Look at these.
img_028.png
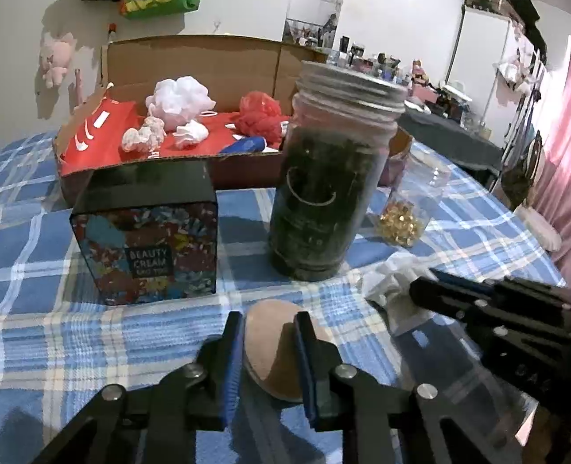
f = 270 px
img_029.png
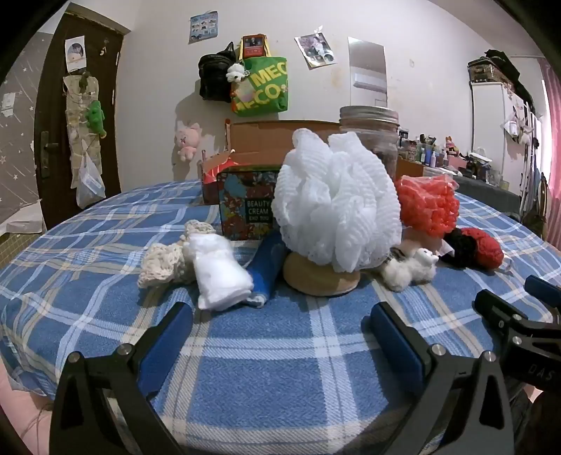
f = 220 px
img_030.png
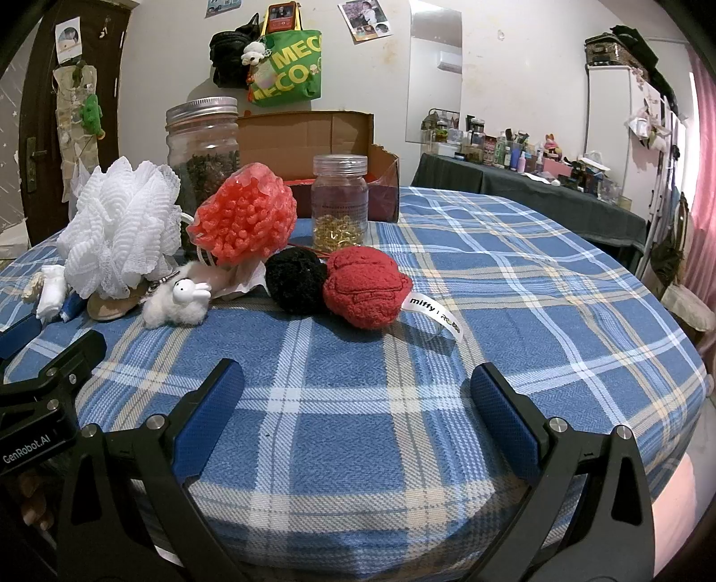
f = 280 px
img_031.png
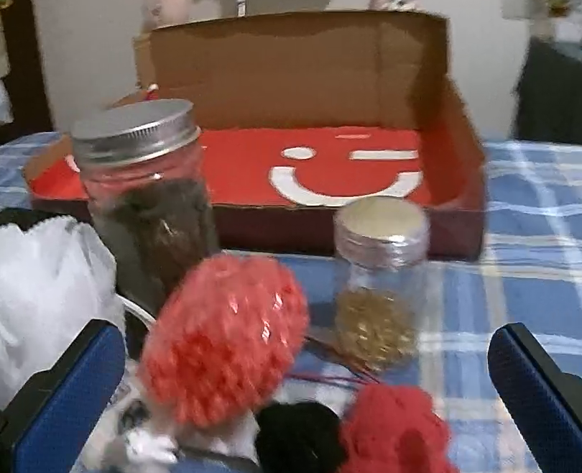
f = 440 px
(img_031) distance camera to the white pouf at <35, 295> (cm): 15.5
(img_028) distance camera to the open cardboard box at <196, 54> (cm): 34.5
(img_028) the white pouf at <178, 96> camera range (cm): 30.8
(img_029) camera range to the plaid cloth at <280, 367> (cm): 8.3
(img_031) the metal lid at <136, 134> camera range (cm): 15.8
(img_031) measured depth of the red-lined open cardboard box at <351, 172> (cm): 40.3
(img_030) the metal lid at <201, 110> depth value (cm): 13.4
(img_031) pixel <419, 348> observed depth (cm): 21.8
